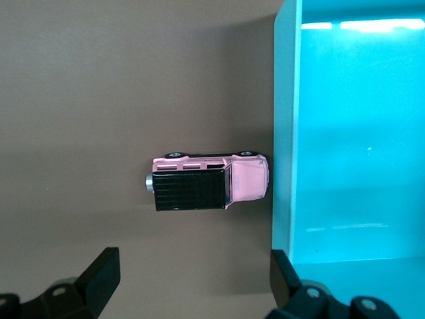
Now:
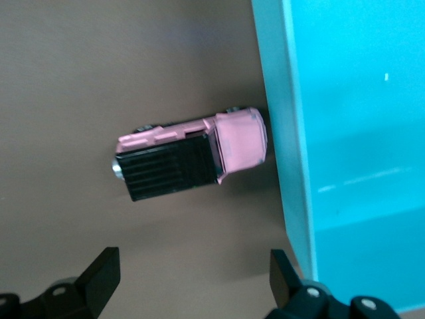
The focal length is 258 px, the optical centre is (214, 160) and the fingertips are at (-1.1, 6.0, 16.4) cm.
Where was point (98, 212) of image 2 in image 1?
[120, 213]
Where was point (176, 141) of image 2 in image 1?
[200, 171]
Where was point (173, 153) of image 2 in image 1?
[196, 180]
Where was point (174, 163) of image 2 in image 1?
[195, 187]
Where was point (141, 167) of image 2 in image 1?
[169, 186]
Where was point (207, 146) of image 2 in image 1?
[222, 179]
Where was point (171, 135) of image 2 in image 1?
[196, 165]
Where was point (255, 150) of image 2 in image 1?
[258, 188]
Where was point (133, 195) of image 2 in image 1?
[158, 206]
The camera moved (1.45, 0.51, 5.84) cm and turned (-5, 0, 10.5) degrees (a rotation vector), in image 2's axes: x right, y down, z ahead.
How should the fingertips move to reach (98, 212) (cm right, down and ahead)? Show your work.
Match in image 1: (120, 213)
Lens distortion: small
With the camera's turn undone = (120, 213) rotated by (5, 0, -10.5) degrees = (131, 206)
Parallax in x = 131 - 98 = 33 px
Pixels from centre = 131 - 214 = -83 px
Depth = (focal length * move right - pixels from centre * move ahead) / parallax = (258 * 1.45 - (-83) * 5.84) / 33 = (374.1 - (-484.72)) / 33 = 858.82 / 33 = 26.0 cm
Right of the camera = (x - centre x) * depth / focal length = (98 - 214) * 26.0 / 258 = -11.7 cm
Down from the camera = (y - centre y) * depth / focal length = (212 - 160) * 26.0 / 258 = 5.2 cm
Offset = (right, down, depth) - fingertips = (-11.7, 5.2, 26.0) - (-1.1, 6.0, 16.4) = (-10.6, -0.8, 9.6) cm
Between the fingers? no
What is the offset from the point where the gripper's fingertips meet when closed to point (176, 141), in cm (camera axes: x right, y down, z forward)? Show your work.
Match in image 1: (200, 171)
Lens distortion: small
With the camera's turn undone = (200, 171) rotated by (5, 0, -10.5) degrees = (200, 151)
Parallax in x = 200 - 176 = 24 px
Pixels from centre = 200 - 214 = -14 px
Depth = (focal length * move right - pixels from centre * move ahead) / parallax = (258 * 1.45 - (-14) * 5.84) / 24 = (374.1 - (-81.76)) / 24 = 455.86 / 24 = 19.0 cm
Right of the camera = (x - centre x) * depth / focal length = (176 - 214) * 19.0 / 258 = -2.8 cm
Down from the camera = (y - centre y) * depth / focal length = (141 - 160) * 19.0 / 258 = -1.4 cm
Offset = (right, down, depth) - fingertips = (-2.8, -1.4, 19.0) - (-1.1, 6.0, 16.4) = (-1.7, -7.4, 2.6) cm
Between the fingers? no
